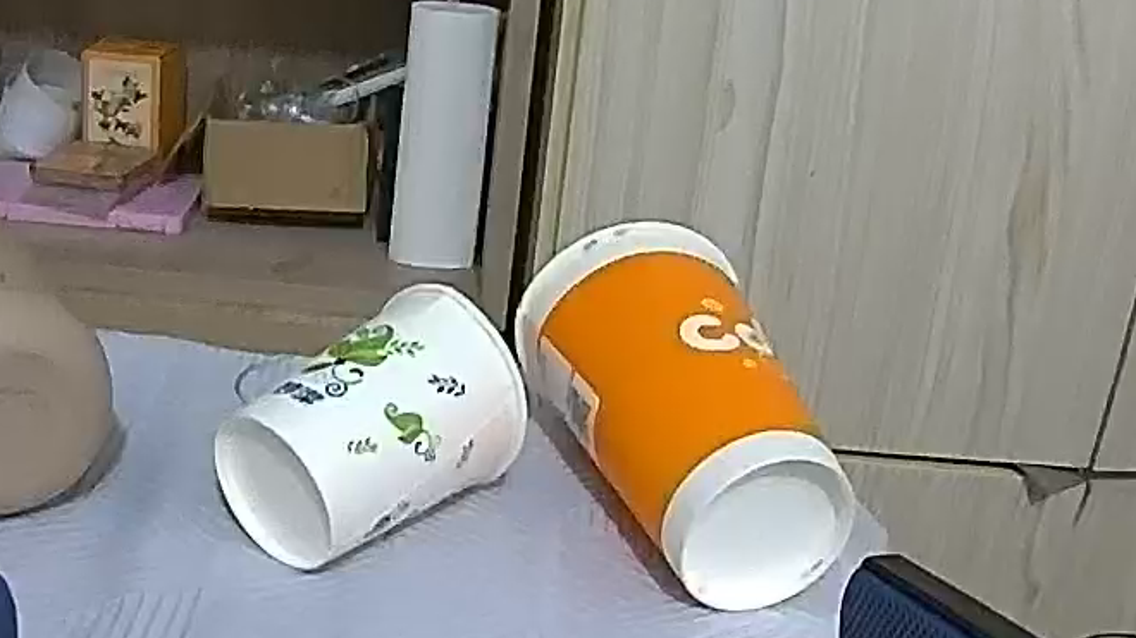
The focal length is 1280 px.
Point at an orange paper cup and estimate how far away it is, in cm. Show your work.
Location: (634, 336)
Edge pixels: (598, 465), (782, 365)
Span in the image = sqrt((782 - 598)^2 + (465 - 365)^2) = 209 px
Physical span: about 6.8 cm
Distance from the camera = focal length * physical span / span in the image = 1280 * 6.8 / 209 = 41.6 cm
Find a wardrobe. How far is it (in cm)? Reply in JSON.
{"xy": [959, 2], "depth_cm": 67.5}
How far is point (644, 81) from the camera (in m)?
0.70
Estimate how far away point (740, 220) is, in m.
0.73
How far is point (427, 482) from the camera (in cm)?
38.6
